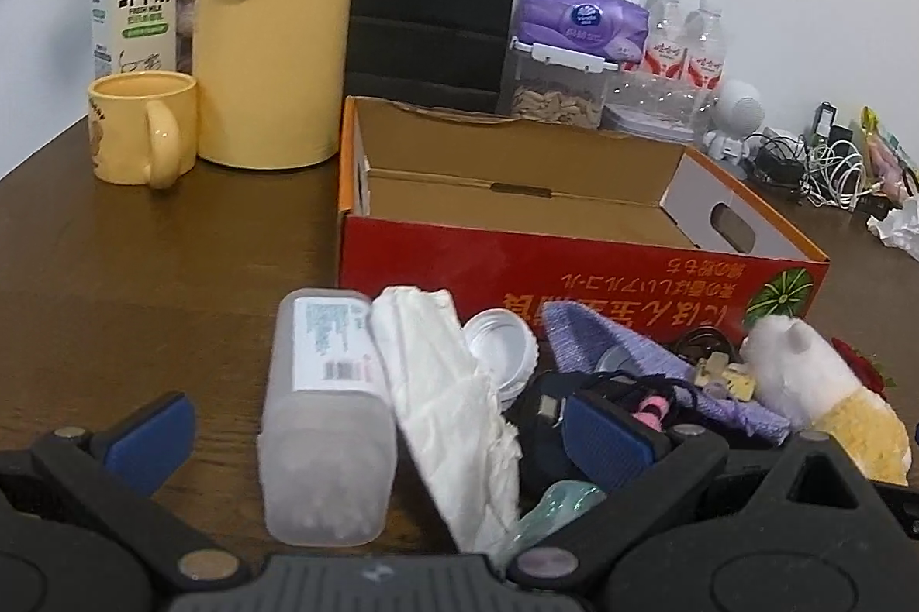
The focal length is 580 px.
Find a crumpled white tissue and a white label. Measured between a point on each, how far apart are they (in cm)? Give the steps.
Crumpled white tissue: at (447, 418), depth ≈ 20.0 cm
White label: at (329, 345), depth ≈ 20.4 cm
Offset across the image ≈ 4.9 cm
Depth offset = 20.4 - 20.0 = 0.4 cm
Distance = √(offset across the image² + depth offset²) = √(4.9² + 0.4²) = 4.9 cm
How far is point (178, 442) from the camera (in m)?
0.124
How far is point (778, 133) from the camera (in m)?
0.689
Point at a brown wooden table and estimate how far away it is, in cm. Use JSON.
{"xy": [36, 294], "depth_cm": 31.0}
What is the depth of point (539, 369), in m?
0.299
